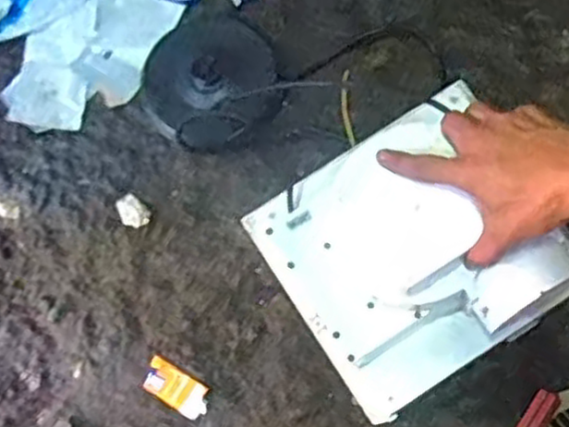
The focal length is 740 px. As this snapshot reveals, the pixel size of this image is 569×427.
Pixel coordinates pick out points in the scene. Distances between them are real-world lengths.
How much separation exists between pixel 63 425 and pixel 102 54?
0.402 m

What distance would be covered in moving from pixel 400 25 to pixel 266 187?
234 mm

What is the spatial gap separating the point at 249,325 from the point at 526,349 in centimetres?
28.6

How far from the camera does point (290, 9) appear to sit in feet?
2.899

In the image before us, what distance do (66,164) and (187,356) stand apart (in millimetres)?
252

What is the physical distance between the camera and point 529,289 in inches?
23.04

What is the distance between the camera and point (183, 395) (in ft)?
2.528

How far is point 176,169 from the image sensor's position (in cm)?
84.8

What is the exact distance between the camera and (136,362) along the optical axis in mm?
789

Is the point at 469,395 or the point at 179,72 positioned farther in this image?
the point at 179,72

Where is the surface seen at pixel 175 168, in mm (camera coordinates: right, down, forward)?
(-113, -45, 848)

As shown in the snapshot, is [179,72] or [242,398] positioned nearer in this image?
[242,398]

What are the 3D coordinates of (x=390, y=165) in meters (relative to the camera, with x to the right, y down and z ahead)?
(0.087, -0.039, 0.613)

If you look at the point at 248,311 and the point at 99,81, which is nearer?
the point at 248,311

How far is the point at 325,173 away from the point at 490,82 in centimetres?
22.8

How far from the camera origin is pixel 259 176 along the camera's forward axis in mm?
831

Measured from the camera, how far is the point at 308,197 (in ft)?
2.336

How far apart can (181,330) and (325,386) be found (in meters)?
0.160

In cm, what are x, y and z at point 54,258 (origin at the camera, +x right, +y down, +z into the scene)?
(-23.6, 5.1, 84.3)

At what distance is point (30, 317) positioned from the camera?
823 millimetres

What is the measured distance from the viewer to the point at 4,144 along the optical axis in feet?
2.920
